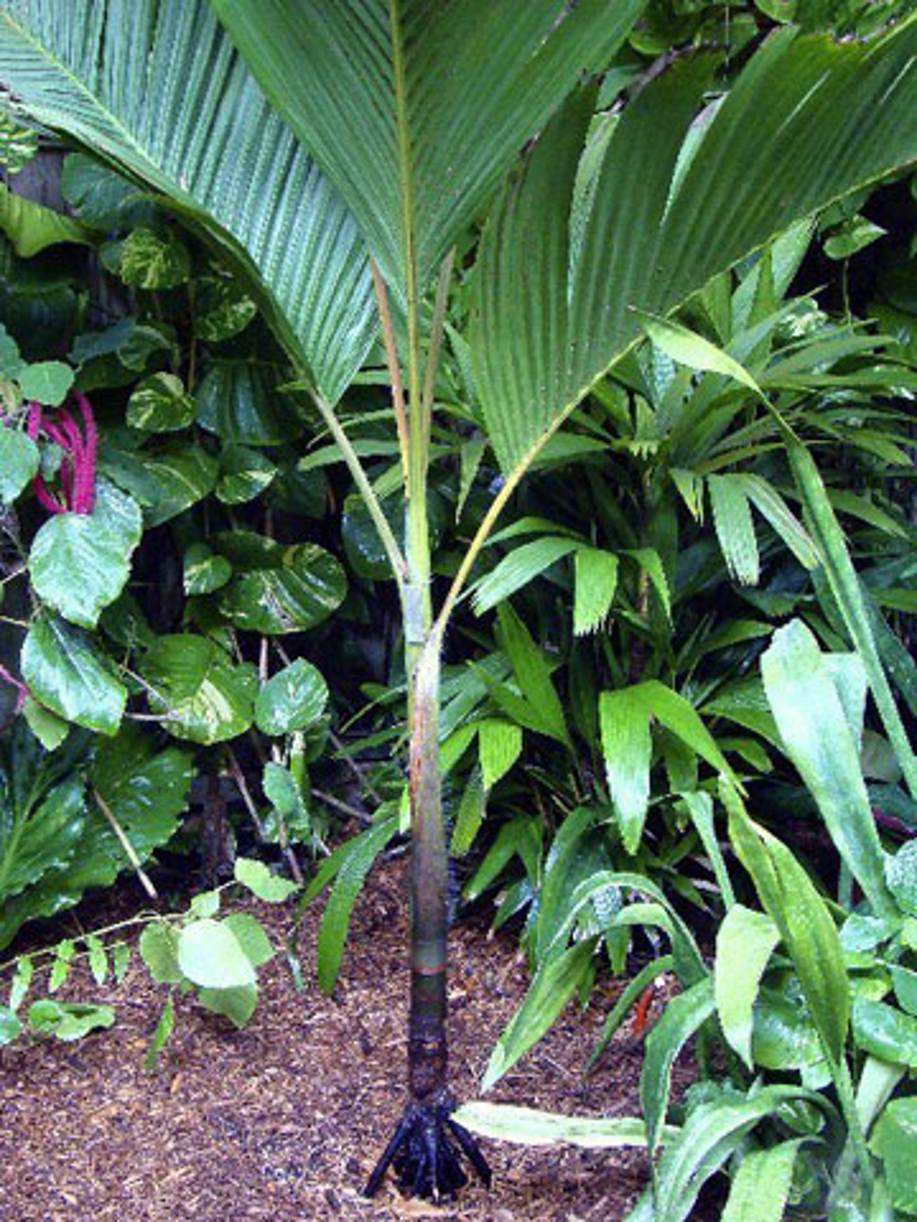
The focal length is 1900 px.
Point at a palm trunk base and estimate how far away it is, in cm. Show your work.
Position in the image: (429, 1151)
Edges: (365, 1195), (464, 1129)
Size in pixels = √((464 - 365)² + (1195 - 1129)²) = 119 px
Physical size ≈ 16.9 cm
Depth = focal length × physical size / size in pixels = 1900 × 16.9 / 119 = 269.8 cm
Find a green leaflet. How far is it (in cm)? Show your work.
Position in the image: (826, 752)
Edges: (783, 630), (885, 915)
Size in pixels = √((885 - 783)² + (915 - 630)²) = 303 px
Physical size ≈ 41.2 cm
Depth = focal length × physical size / size in pixels = 1900 × 41.2 / 303 = 258.3 cm
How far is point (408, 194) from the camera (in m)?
2.550
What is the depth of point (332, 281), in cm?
279.8
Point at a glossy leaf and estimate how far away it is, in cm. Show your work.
Position in the image: (742, 971)
Edges: (747, 910), (747, 1065)
Size in pixels = 1065 - 910 = 155 px
Physical size ≈ 19.7 cm
Depth = focal length × physical size / size in pixels = 1900 × 19.7 / 155 = 241.5 cm
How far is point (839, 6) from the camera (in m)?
3.616
